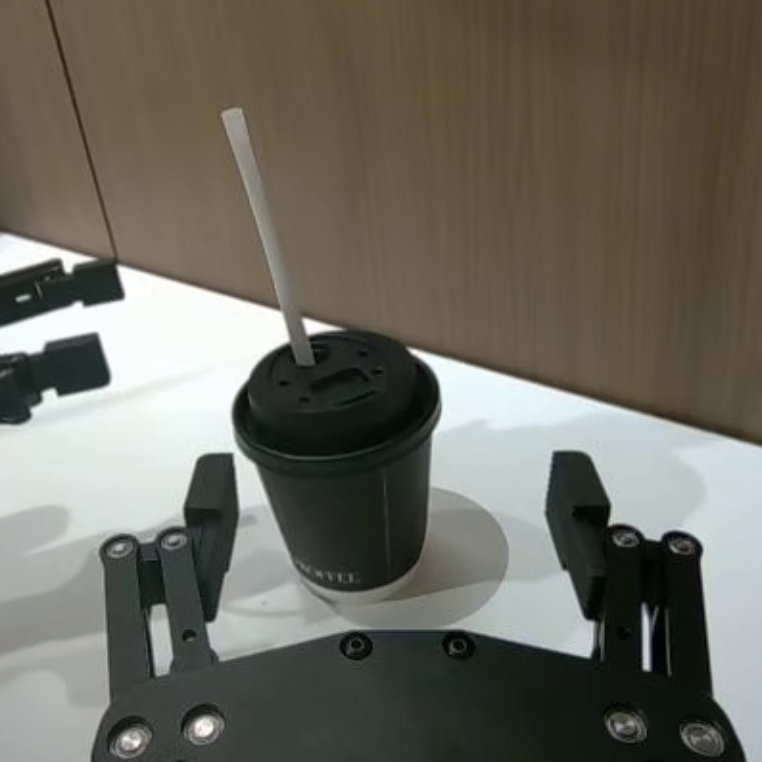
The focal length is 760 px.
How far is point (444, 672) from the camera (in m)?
0.12
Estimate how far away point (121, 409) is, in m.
0.52
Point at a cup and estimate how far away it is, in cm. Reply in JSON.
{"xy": [336, 465], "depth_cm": 29.1}
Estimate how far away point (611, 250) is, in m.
0.42
